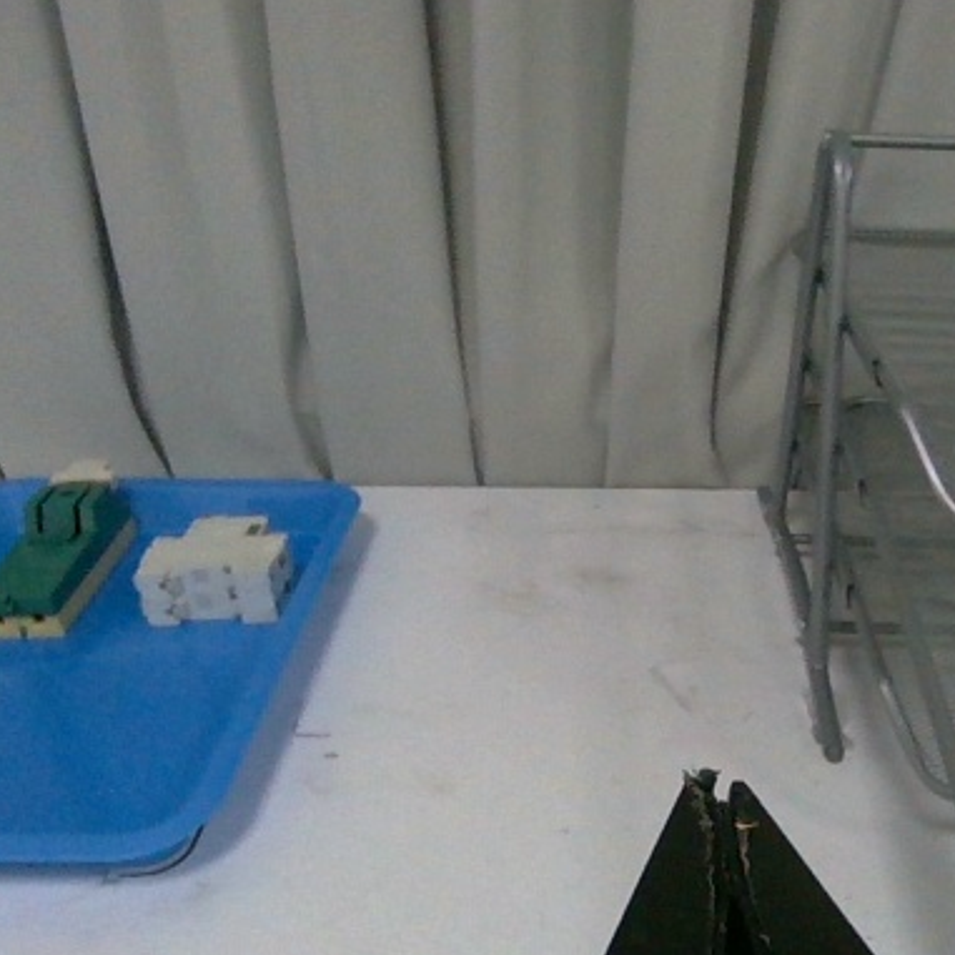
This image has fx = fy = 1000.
After turning the image a quarter turn clockwise, would the green block at <56, 557> sit above or below the white block at <214, 572>?
=> above
Would it be wrong to deny that the white block at <214, 572> is to the left of the green block at <56, 557>, from the camera's perspective?
=> no
